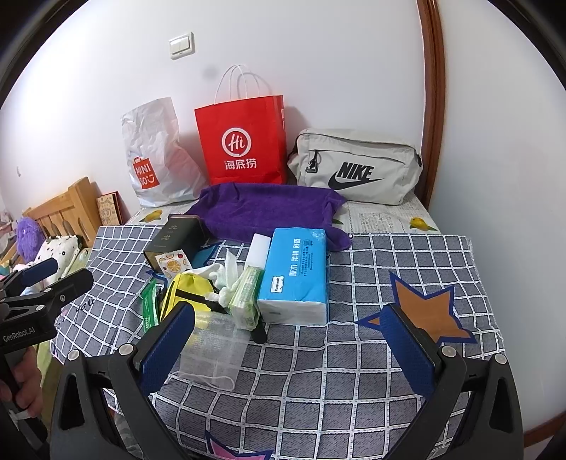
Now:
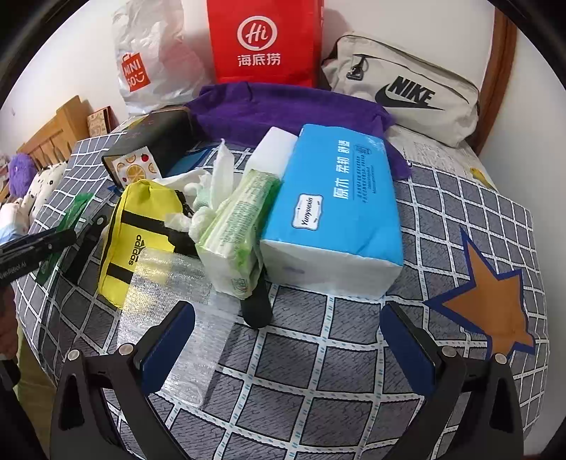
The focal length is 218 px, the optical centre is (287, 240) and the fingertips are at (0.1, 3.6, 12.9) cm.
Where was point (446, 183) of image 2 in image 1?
[380, 242]
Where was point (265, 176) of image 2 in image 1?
[255, 269]
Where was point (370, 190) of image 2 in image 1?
[309, 268]
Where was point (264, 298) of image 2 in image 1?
[262, 329]
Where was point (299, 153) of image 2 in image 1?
[272, 251]
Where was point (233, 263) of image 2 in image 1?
[246, 310]
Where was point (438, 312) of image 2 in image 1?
[365, 326]
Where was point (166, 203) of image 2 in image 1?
[204, 286]
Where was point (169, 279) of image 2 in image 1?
[210, 325]
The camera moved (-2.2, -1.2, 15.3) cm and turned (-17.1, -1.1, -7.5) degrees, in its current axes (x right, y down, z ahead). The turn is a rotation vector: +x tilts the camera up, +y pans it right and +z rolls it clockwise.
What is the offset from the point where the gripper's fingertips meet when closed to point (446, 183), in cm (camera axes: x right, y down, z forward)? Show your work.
In image 1: (380, 242)
Lens distortion: too large to triangulate
Depth: about 23.2 cm
Right of the camera: about 21.7 cm
Down from the camera: about -7.9 cm
From the fingertips = (right, down, depth) - fingertips = (21.7, -7.9, 23.2) - (0.1, 3.6, 12.9) = (21.6, -11.5, 10.3) cm
Between the fingers? no
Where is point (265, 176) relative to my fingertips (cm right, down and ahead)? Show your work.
In image 1: (255, 269)
Lens distortion: too large to triangulate
Depth: about 14.3 cm
Right of the camera: about -1.5 cm
Down from the camera: about -4.4 cm
From the fingertips = (right, down, depth) - fingertips = (-1.5, -4.4, 14.3) - (0.1, 3.6, 12.9) = (-1.6, -8.0, 1.4) cm
Between the fingers? no
